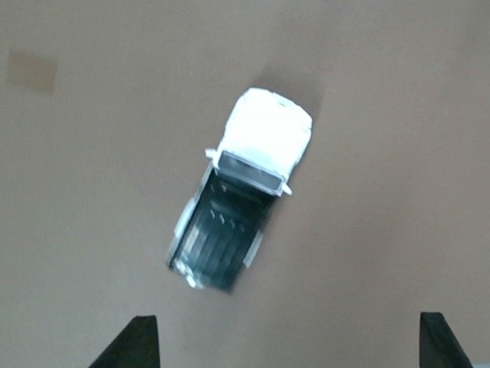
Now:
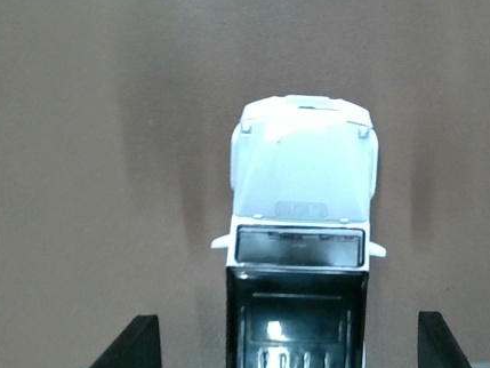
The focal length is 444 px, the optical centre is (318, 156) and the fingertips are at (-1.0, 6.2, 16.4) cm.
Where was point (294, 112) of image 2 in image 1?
[274, 104]
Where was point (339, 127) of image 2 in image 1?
[292, 122]
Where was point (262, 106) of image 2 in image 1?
[258, 94]
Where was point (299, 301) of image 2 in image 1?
[241, 195]
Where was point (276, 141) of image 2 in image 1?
[258, 116]
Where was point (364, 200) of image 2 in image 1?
[290, 164]
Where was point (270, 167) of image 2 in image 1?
[249, 128]
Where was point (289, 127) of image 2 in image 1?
[268, 111]
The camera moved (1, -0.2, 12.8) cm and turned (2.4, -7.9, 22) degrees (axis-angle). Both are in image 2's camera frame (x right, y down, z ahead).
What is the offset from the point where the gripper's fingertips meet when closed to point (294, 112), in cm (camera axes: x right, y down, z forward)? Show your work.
Match in image 1: (274, 104)
Lens distortion: small
With the camera's turn undone = (274, 104) rotated by (-2.4, 7.9, -22) degrees = (321, 131)
Shift in x = 321 - 294 = 27 px
Pixels from centre = 321 - 318 = 3 px
Depth = (focal length * move right - pixels from centre * move ahead) / shift = (444 * 1 - 3 * 12.8) / 27 = (444 - 38.4) / 27 = 405.6 / 27 = 15.0 cm
Right of the camera = (x - centre x) * depth / focal length = (294 - 318) * 15.0 / 444 = -0.8 cm
Down from the camera = (y - centre y) * depth / focal length = (112 - 156) * 15.0 / 444 = -1.5 cm
Offset = (right, down, depth) - fingertips = (-0.8, -1.5, 15.0) - (-1.0, 6.2, 16.4) = (0.2, -7.7, -1.4) cm
Is that point where the fingertips would close? no
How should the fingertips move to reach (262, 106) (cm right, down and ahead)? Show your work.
Match in image 1: (258, 94)
Lens distortion: small
With the camera's turn undone = (258, 94) rotated by (-2.4, 7.9, -22) degrees = (303, 128)
Shift in x = 303 - 262 = 41 px
Pixels from centre = 303 - 318 = -15 px
Depth = (focal length * move right - pixels from centre * move ahead) / shift = (444 * 1 - (-15) * 12.8) / 41 = (444 - (-192)) / 41 = 636 / 41 = 15.5 cm
Right of the camera = (x - centre x) * depth / focal length = (262 - 318) * 15.5 / 444 = -2.0 cm
Down from the camera = (y - centre y) * depth / focal length = (106 - 156) * 15.5 / 444 = -1.7 cm
Offset = (right, down, depth) - fingertips = (-2.0, -1.7, 15.5) - (-1.0, 6.2, 16.4) = (-1.0, -7.9, -0.9) cm
Is that point where the fingertips would close? no
